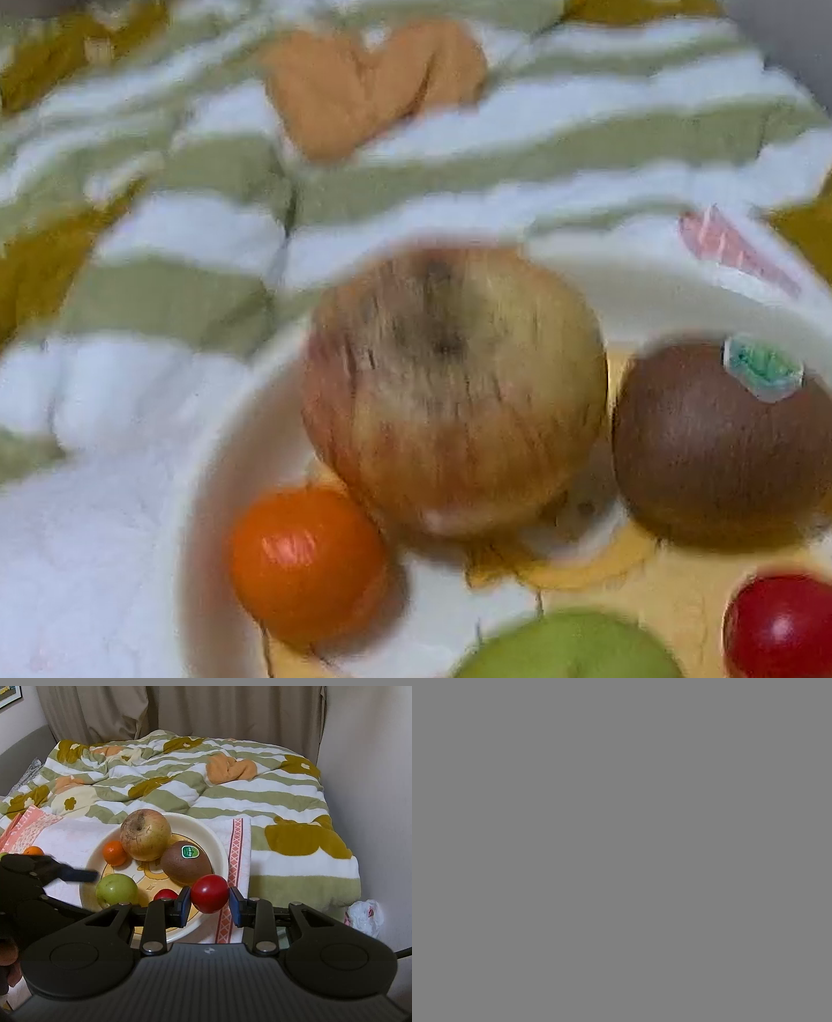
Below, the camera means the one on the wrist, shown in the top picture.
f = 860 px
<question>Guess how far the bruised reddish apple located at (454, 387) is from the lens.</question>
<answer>186 mm</answer>
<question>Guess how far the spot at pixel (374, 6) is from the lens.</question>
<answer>956 mm</answer>
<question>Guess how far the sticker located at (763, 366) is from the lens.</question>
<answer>200 mm</answer>
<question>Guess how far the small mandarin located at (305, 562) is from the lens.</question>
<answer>188 mm</answer>
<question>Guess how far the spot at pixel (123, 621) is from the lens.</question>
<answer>219 mm</answer>
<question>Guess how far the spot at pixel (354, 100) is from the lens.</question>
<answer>747 mm</answer>
